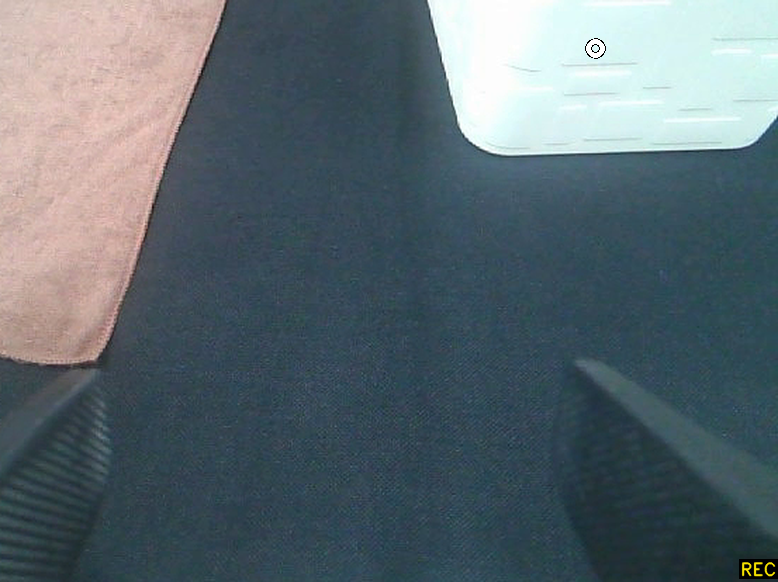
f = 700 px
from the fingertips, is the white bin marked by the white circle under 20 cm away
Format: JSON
{"estimate": false}
